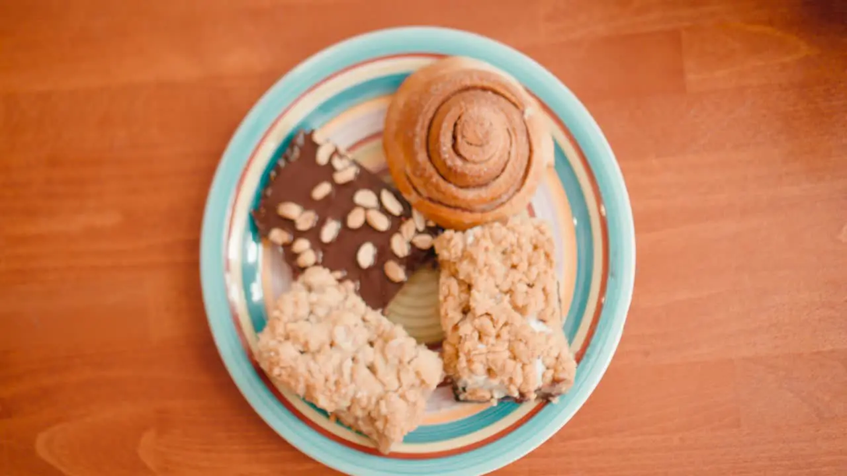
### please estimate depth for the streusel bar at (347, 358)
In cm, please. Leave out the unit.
45.4

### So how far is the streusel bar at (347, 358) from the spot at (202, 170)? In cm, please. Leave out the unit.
15.0

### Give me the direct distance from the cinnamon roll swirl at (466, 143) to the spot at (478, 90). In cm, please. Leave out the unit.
3.1

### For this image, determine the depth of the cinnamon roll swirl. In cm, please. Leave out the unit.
44.9

